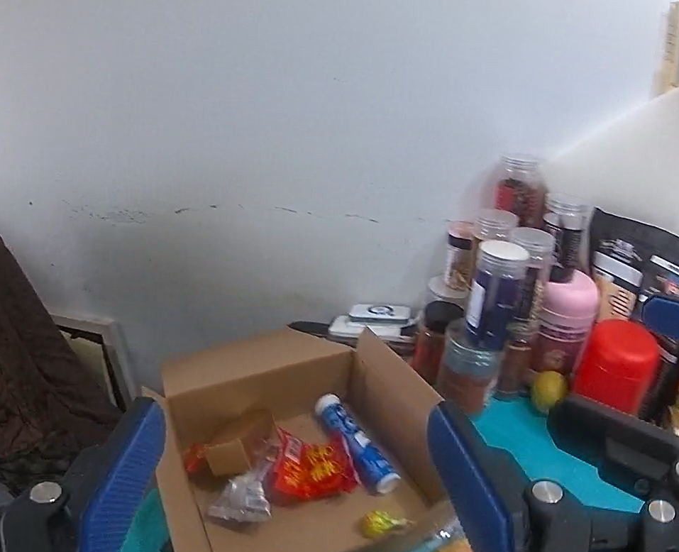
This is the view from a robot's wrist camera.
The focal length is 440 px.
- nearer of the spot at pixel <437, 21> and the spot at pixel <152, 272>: the spot at pixel <437, 21>
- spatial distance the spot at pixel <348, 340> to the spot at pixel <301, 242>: 0.179m
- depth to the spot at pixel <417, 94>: 0.581m
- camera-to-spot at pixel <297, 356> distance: 0.528m
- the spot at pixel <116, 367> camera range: 0.940m
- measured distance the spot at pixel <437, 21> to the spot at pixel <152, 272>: 0.684m
